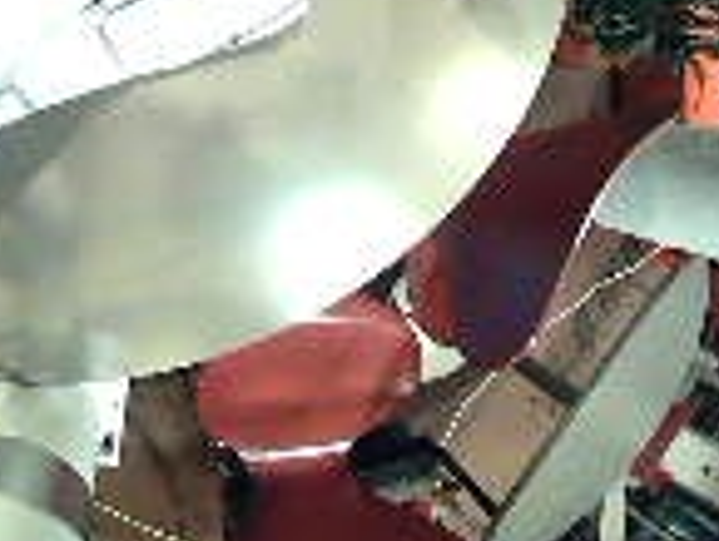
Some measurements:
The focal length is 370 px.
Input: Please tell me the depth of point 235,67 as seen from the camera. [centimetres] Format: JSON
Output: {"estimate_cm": 19.3}
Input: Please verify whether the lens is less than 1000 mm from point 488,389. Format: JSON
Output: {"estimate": false}
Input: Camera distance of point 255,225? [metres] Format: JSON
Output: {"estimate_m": 0.235}
